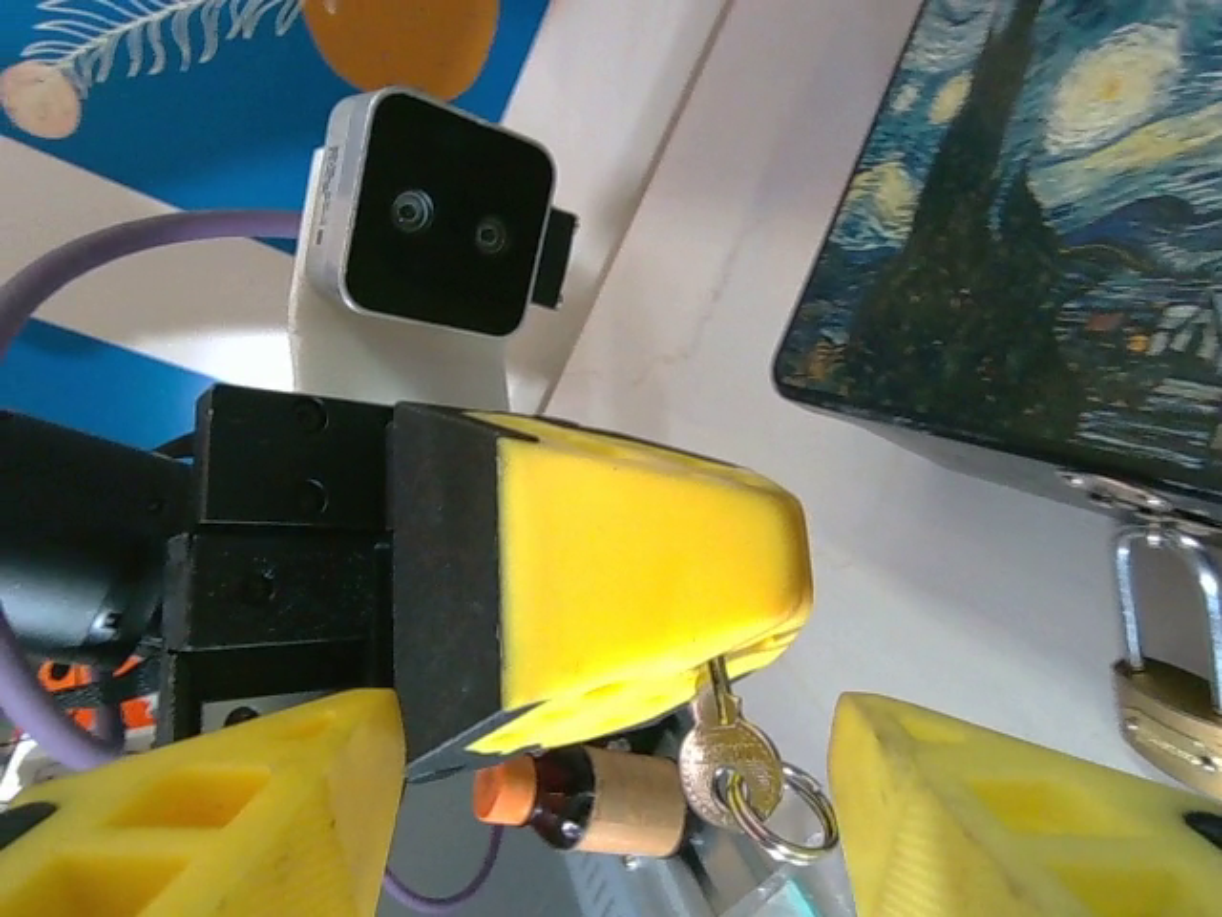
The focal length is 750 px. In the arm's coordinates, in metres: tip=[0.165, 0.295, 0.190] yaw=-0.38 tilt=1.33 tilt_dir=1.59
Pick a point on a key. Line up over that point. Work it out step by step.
Key: pixel (722, 749)
Where the gripper would land: (618, 726)
Error right in the picture: about 0.003 m
Error up in the picture: about -0.001 m
Picture right, in the arm's axes = (cos(yaw), sin(yaw)) = (cos(-0.38), sin(-0.38)) = (0.929, -0.371)
Picture up, in the arm's axes = (-sin(yaw), cos(yaw)) = (0.371, 0.929)
Move = error right * picture right + error up * picture up = 0.003 * (0.929, -0.371) + (-0.001) * (0.371, 0.929) = (0.002, -0.002) m
New position = tip + move = (0.165, 0.295) + (0.002, -0.002) = (0.167, 0.293) m
Length of the move = sqrt(0.002^2 + (-0.002)^2) = 0.003 m
Already lined up (within 0.02 m)? 0.003 < 0.02, so yes
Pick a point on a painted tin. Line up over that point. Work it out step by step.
Painted tin: pixel (1032, 249)
Where the gripper would land: (618, 726)
Error right in the picture: about 0.038 m
Error up in the picture: about 0.121 m
Picture right, in the arm's axes = (cos(yaw), sin(yaw)) = (cos(-0.38), sin(-0.38)) = (0.929, -0.371)
Picture up, in the arm's axes = (-sin(yaw), cos(yaw)) = (0.371, 0.929)
Move = error right * picture right + error up * picture up = 0.038 * (0.929, -0.371) + 0.121 * (0.371, 0.929) = (0.080, 0.098) m
New position = tip + move = (0.165, 0.295) + (0.080, 0.098) = (0.245, 0.393) m
Length of the move = sqrt(0.080^2 + 0.098^2) = 0.127 m
Already lined up (within 0.02 m)? 0.127 >= 0.02, so no
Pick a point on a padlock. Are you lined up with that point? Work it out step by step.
Padlock: pixel (1169, 660)
Where the gripper would land: (618, 726)
Error right in the picture: about -0.004 m
Error up in the picture: about 0.049 m
Picture right, in the arm's axes = (cos(yaw), sin(yaw)) = (cos(-0.38), sin(-0.38)) = (0.929, -0.371)
Picture up, in the arm's axes = (-sin(yaw), cos(yaw)) = (0.371, 0.929)
Move = error right * picture right + error up * picture up = -0.004 * (0.929, -0.371) + 0.049 * (0.371, 0.929) = (0.014, 0.047) m
New position = tip + move = (0.165, 0.295) + (0.014, 0.047) = (0.179, 0.342) m
Length of the move = sqrt(0.014^2 + 0.047^2) = 0.049 m
Lined up (within 0.02 m)? 0.049 >= 0.02, so no
